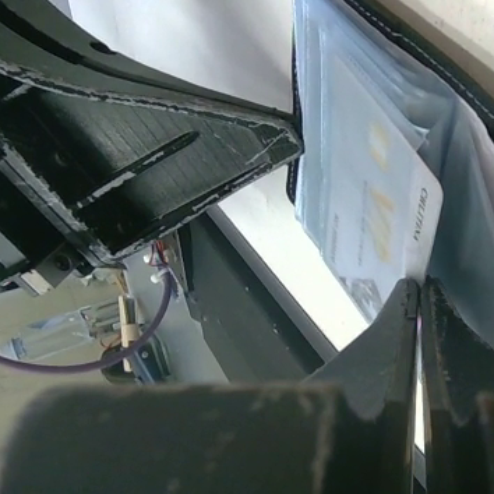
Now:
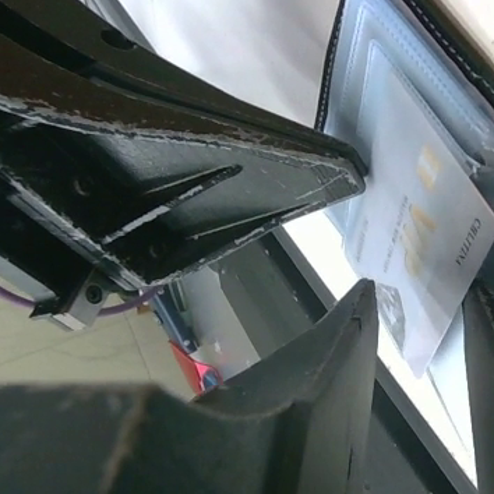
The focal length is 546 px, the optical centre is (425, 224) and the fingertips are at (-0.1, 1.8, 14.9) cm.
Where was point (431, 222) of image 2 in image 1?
[389, 202]
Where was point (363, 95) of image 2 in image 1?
[321, 87]
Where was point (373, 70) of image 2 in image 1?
[326, 57]
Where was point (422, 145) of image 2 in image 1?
[369, 122]
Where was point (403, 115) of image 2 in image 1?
[352, 96]
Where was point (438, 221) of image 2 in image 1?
[394, 199]
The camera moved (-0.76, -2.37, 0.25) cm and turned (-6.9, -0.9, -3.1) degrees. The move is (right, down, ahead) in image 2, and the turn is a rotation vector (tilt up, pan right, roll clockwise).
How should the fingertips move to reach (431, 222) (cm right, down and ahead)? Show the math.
Same point in image 1: (389, 202)
Lens distortion: small
Without the rotation = (389, 202) rotated by (6.9, 0.9, 3.1) degrees = (400, 134)
Shift in y = 134 - 222 = -88 px
Pixels from centre = 134 - 224 = -90 px
Depth = (focal length * move down - pixels from centre * move ahead) / shift = (546 * (-2.37) - (-90) * 0.25) / (-88) = (-1294.02 - (-22.5)) / (-88) = -1271.52 / (-88) = 14.4 cm
Right of the camera = (x - centre x) * depth / focal length = (431 - 425) * 14.4 / 546 = 0.2 cm
Down from the camera = (y - centre y) * depth / focal length = (222 - 224) * 14.4 / 546 = -0.1 cm
From the fingertips = (right, down, depth) - fingertips = (0.2, -0.1, 14.4) - (-0.1, 1.8, 14.9) = (0.3, -1.9, -0.5) cm
Is that point where the fingertips would close? maybe
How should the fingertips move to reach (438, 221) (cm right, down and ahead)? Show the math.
Same point in image 1: (394, 199)
Lens distortion: small
Without the rotation = (394, 199) rotated by (6.9, 0.9, 3.1) degrees = (405, 131)
Shift in y = 131 - 221 = -90 px
Pixels from centre = 131 - 224 = -93 px
Depth = (focal length * move down - pixels from centre * move ahead) / shift = (546 * (-2.37) - (-93) * 0.25) / (-90) = (-1294.02 - (-23.25)) / (-90) = -1270.77 / (-90) = 14.1 cm
Right of the camera = (x - centre x) * depth / focal length = (438 - 425) * 14.1 / 546 = 0.3 cm
Down from the camera = (y - centre y) * depth / focal length = (221 - 224) * 14.1 / 546 = -0.1 cm
From the fingertips = (right, down, depth) - fingertips = (0.3, -0.1, 14.1) - (-0.1, 1.8, 14.9) = (0.4, -1.9, -0.8) cm
Is that point where the fingertips would close? no
